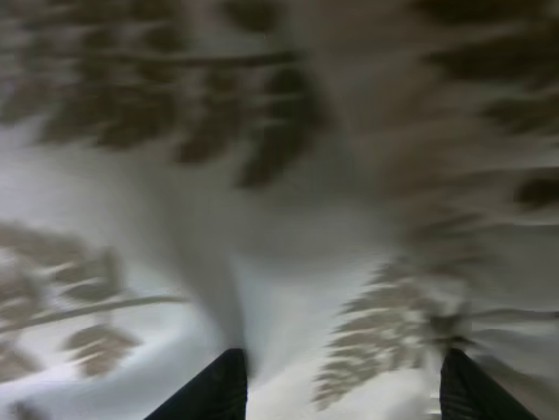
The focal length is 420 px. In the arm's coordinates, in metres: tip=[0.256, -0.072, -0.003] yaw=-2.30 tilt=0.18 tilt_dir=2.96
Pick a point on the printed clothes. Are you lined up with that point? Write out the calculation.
Printed clothes: at (321, 256)
Spot straight below the gripper: (340, 360)
Gap right in the image ~ -0.003 m
Gap up in the image ~ 0.029 m
Image right, in the arm's axes = (cos(yaw), sin(yaw)) = (cos(-2.30), sin(-2.30)) = (-0.666, -0.746)
Image up, in the arm's axes = (-sin(yaw), cos(yaw)) = (0.746, -0.666)
Move = gap right * image right + gap up * image up = -0.003 * (-0.666, -0.746) + 0.029 * (0.746, -0.666) = (0.024, -0.017) m
New position = tip + move = (0.256, -0.072) + (0.024, -0.017) = (0.280, -0.089) m
Length of the move = sqrt(0.024**2 + (-0.017)**2) = 0.029 m
Lined up (within 0.02 m)? 0.029 >= 0.02, so no
